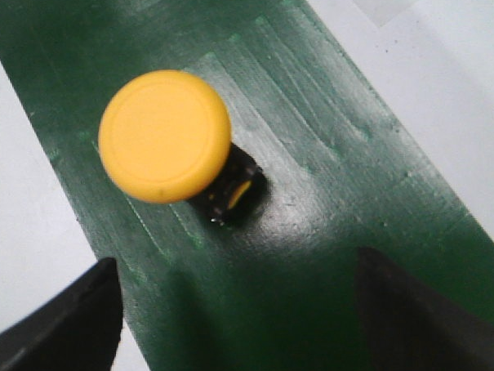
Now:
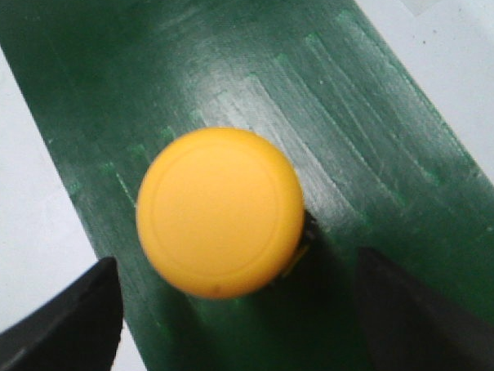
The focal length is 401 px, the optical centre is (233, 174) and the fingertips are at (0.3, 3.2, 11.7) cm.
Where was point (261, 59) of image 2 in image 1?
[218, 38]
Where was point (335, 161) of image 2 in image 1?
[281, 124]
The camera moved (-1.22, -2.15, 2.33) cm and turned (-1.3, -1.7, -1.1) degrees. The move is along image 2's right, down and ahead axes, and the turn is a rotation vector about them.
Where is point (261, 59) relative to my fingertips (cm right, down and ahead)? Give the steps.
In image 1: (218, 38)
Lens distortion: small
With the camera's turn undone = (218, 38) rotated by (1.3, 1.7, 1.1) degrees = (233, 28)
Disparity in y = 28 − 59 = -31 px
Pixels from centre = 28 − 174 = -146 px
Depth = (focal length × move down − pixels from centre × move ahead) / disparity = (401 × (-2.15) − (-146) × 2.33) / (-31) = (-862.15 − (-340.18)) / (-31) = -521.97 / (-31) = 16.8 cm
Right of the camera = (x − centre x) × depth / focal length = (261 − 233) × 16.8 / 401 = 1.2 cm
Down from the camera = (y − centre y) × depth / focal length = (59 − 174) × 16.8 / 401 = -4.8 cm
From the fingertips = (right, down, depth) − fingertips = (1.2, -4.8, 16.8) − (0.3, 3.2, 11.7) = (0.9, -8.0, 5.1) cm
Between the fingers? no
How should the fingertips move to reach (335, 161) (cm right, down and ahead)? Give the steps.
In image 1: (281, 124)
Lens distortion: small
With the camera's turn undone = (281, 124) rotated by (1.3, 1.7, 1.1) degrees = (294, 116)
Disparity in y = 116 − 161 = -45 px
Pixels from centre = 116 − 174 = -58 px
Depth = (focal length × move down − pixels from centre × move ahead) / disparity = (401 × (-2.15) − (-58) × 2.33) / (-45) = (-862.15 − (-135.14)) / (-45) = -727.01 / (-45) = 16.2 cm
Right of the camera = (x − centre x) × depth / focal length = (335 − 233) × 16.2 / 401 = 4.1 cm
Down from the camera = (y − centre y) × depth / focal length = (161 − 174) × 16.2 / 401 = -0.5 cm
From the fingertips = (right, down, depth) − fingertips = (4.1, -0.5, 16.2) − (0.3, 3.2, 11.7) = (3.8, -3.7, 4.5) cm
Between the fingers? no
